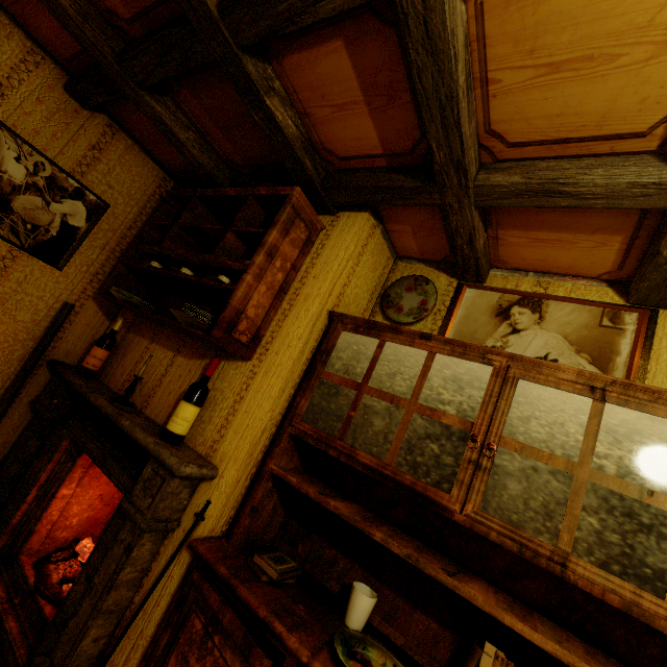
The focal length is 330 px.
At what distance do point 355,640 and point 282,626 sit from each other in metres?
0.29

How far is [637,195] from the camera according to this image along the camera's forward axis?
46.8 inches

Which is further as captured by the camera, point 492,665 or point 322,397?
point 322,397

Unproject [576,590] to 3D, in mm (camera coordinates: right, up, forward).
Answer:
(923, -974, 1265)

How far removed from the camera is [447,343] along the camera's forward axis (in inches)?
59.0

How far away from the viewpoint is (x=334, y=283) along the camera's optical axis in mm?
1867

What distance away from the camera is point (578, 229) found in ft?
5.12

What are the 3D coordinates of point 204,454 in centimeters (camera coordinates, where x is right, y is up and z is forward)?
(-65, -62, 169)

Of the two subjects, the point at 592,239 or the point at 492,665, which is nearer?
the point at 492,665

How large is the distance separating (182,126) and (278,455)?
6.67 feet

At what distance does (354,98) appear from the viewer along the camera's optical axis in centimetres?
145

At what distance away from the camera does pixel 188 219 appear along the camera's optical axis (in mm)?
2377

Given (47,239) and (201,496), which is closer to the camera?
(201,496)

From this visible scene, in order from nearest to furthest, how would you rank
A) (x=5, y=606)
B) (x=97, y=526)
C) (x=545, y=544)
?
(x=545, y=544) < (x=5, y=606) < (x=97, y=526)

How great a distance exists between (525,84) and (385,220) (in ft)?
3.43

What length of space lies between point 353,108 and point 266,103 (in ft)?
1.32

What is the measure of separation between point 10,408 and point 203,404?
157 cm

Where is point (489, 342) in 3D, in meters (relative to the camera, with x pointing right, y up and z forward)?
(0.88, -0.05, 1.88)

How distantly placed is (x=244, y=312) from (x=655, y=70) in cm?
172

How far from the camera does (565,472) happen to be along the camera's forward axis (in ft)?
3.73

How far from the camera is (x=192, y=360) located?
2057mm

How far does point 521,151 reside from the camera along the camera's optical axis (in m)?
1.34

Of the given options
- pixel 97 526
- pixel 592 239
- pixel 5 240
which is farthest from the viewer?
pixel 97 526
